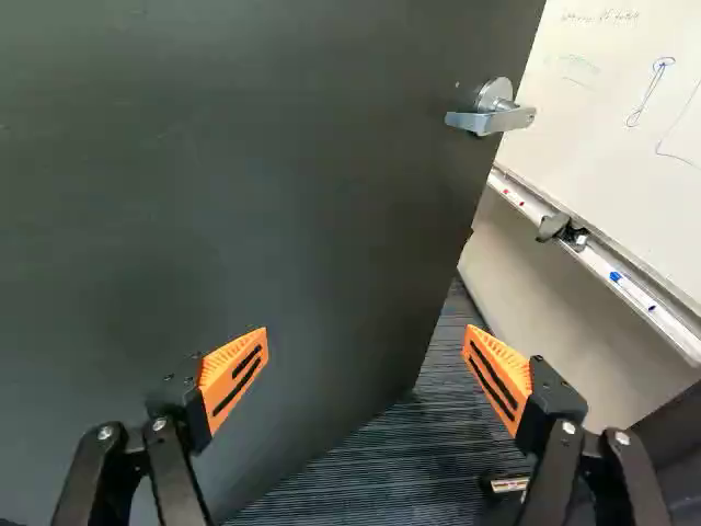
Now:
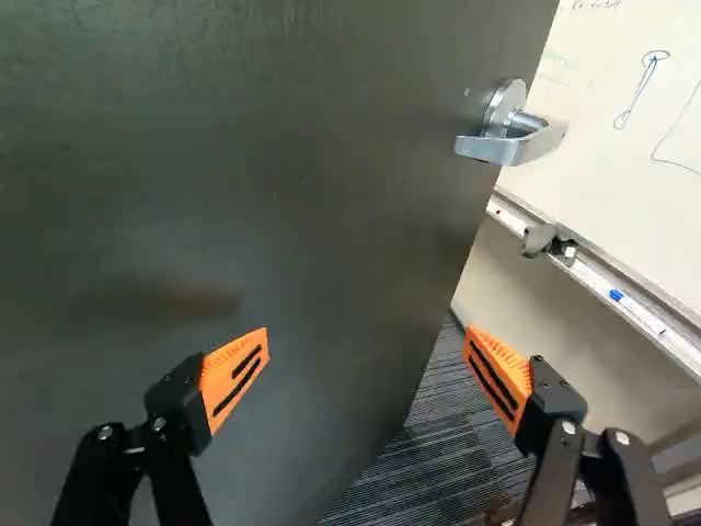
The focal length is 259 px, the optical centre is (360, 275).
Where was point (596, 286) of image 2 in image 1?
[600, 270]
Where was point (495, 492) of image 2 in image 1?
[493, 461]
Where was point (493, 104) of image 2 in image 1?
[481, 94]
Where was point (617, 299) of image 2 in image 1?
[616, 281]
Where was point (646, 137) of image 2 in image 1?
[651, 133]
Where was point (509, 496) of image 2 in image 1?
[507, 467]
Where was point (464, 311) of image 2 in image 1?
[487, 304]
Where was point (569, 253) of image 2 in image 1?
[580, 240]
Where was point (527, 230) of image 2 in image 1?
[543, 219]
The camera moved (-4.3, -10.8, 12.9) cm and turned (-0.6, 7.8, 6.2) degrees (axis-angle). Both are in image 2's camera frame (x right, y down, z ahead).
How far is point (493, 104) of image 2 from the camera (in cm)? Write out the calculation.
Same point in image 1: (481, 94)
Lens distortion: small
With the camera's turn undone = (481, 94) rotated by (0.6, -7.8, -6.2) degrees = (422, 89)
Shift in x = 422 - 493 = -71 px
Pixels from centre = 422 - 360 = 62 px
Depth = (focal length * move right - pixels from centre * move ahead) / shift = (259 * (-4.3) - 62 * 12.9) / (-71) = (-1113.7 - 799.8) / (-71) = -1913.5 / (-71) = 27.0 cm
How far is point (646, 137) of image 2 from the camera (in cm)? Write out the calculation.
Same point in image 1: (651, 133)
Lens distortion: too large to triangulate
Depth ~ 49.3 cm
